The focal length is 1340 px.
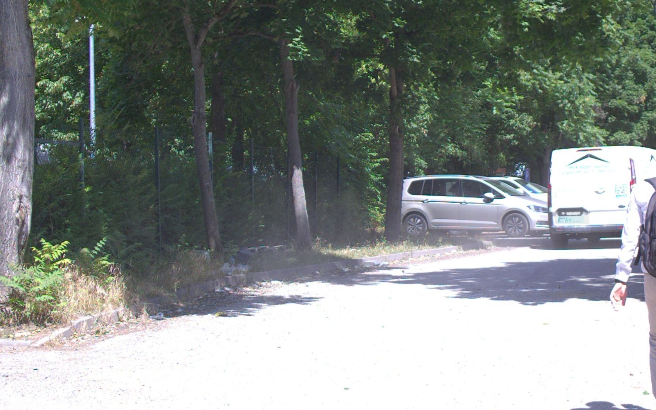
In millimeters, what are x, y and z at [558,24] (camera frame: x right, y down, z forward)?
(4542, -3519, 26358)

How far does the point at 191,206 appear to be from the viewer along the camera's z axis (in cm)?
1974

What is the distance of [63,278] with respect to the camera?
1261 cm

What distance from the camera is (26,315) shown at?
12.5 meters

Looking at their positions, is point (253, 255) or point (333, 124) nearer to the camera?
point (253, 255)

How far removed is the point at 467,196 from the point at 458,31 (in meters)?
8.82

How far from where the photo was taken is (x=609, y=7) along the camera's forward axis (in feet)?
83.9

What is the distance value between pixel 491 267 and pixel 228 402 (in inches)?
489

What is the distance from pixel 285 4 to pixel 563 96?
19809 mm

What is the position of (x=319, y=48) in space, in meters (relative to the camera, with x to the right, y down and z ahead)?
(-0.15, -2.57, 22.10)

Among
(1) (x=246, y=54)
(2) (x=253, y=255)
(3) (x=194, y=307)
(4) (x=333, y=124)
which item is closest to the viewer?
(3) (x=194, y=307)

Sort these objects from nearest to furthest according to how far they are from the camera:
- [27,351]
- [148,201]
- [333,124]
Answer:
1. [27,351]
2. [148,201]
3. [333,124]

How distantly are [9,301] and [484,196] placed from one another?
76.3 feet

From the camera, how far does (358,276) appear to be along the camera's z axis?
19890mm

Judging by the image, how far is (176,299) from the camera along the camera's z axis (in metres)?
15.3

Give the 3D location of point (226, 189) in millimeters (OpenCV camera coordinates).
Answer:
(-1635, -241, 21488)

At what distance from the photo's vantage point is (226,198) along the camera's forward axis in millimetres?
21657

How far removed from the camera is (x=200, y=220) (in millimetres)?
20325

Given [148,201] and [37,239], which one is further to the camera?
[148,201]

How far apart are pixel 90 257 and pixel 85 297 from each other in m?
0.87

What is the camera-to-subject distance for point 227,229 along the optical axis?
19.0 meters

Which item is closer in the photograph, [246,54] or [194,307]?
[194,307]

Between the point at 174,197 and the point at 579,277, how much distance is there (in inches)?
228
